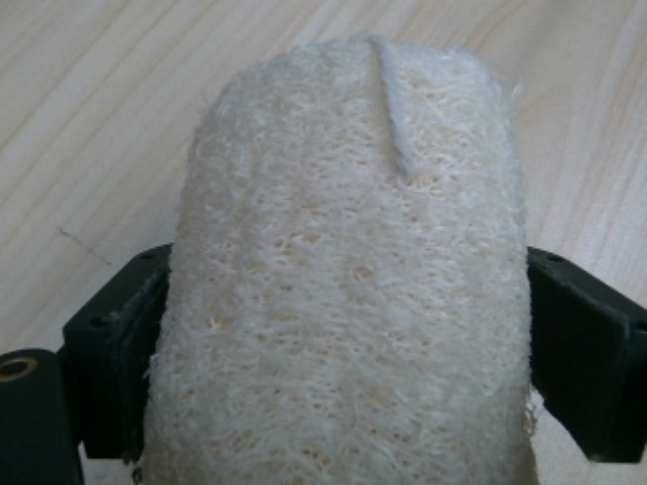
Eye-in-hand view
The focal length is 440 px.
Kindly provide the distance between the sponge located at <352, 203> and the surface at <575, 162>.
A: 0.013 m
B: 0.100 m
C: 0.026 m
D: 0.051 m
B
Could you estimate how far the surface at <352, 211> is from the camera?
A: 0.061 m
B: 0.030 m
A
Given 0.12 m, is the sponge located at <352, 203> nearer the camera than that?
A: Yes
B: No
A
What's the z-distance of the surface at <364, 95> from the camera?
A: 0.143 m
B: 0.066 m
B
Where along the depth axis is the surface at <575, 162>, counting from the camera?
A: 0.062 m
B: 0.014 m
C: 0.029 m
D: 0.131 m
D
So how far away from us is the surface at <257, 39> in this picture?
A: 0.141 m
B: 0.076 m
A
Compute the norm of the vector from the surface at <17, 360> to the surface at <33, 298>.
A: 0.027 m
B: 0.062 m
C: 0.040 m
B
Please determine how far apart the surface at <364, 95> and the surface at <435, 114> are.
0.011 m
